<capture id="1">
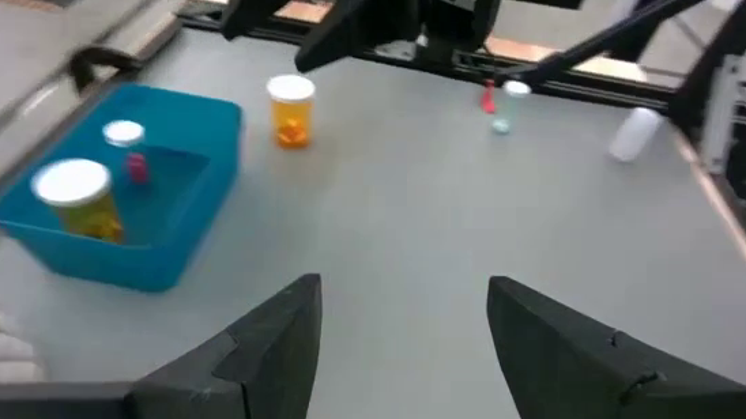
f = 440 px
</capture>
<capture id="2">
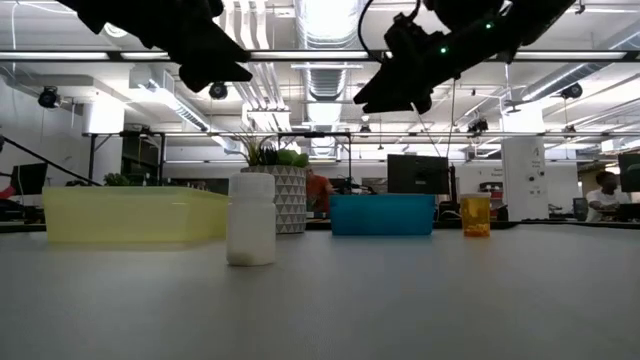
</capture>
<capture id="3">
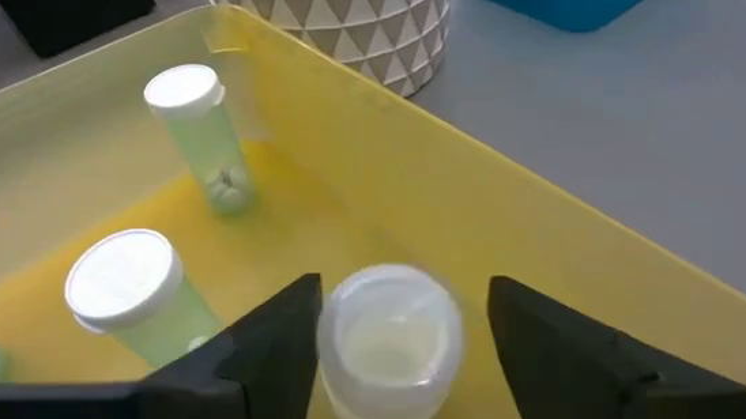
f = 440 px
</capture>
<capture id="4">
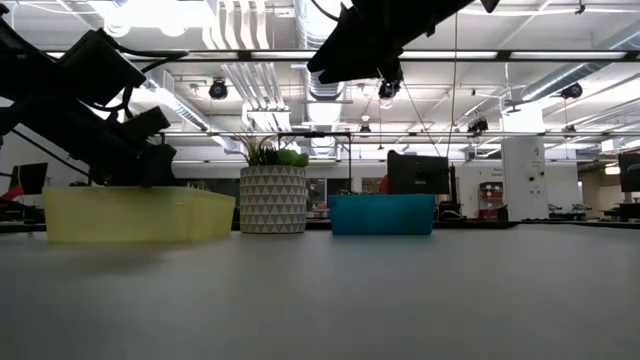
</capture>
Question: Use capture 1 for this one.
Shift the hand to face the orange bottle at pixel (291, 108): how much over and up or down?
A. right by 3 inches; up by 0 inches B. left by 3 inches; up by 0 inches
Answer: B. left by 3 inches; up by 0 inches

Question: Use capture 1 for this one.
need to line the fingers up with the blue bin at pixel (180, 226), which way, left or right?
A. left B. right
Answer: A. left

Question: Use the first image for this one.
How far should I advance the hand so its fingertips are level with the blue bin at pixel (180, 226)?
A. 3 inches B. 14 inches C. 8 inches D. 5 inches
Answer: C. 8 inches

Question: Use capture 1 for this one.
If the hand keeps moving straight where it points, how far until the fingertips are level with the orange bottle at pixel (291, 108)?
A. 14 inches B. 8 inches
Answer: A. 14 inches

